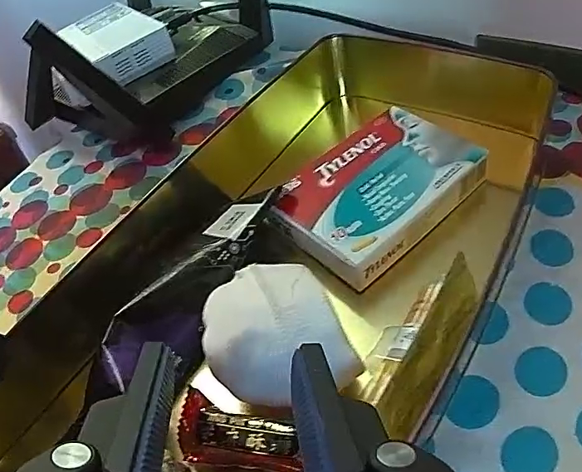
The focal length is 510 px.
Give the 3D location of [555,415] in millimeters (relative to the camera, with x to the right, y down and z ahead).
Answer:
(109, 72, 178)

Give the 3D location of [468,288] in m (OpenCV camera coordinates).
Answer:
(0.069, 0.020, 0.189)

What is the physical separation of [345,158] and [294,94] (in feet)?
0.21

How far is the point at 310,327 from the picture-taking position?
7.02 inches

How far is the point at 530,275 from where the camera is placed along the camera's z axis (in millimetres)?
227

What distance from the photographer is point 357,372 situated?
178mm

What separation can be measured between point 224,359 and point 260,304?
0.079 feet

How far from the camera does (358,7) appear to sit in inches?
15.05

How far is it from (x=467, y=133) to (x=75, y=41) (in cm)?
31.2

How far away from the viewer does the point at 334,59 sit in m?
0.32

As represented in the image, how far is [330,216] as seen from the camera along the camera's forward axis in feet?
0.78

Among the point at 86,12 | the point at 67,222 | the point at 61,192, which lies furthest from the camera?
the point at 86,12

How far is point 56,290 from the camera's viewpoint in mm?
196

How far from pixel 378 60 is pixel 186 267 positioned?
18.5 centimetres

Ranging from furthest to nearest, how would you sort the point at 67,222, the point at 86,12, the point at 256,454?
the point at 86,12 → the point at 67,222 → the point at 256,454

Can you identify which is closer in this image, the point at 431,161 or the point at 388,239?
the point at 388,239

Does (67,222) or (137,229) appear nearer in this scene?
(137,229)

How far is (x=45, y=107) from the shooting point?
15.32 inches

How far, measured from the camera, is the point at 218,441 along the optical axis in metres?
0.17

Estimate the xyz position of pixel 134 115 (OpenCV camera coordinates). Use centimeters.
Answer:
(-10.0, -7.9, 31.5)

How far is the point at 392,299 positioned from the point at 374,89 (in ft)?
0.52

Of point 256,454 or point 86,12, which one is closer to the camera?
point 256,454

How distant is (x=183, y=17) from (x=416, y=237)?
0.27 metres
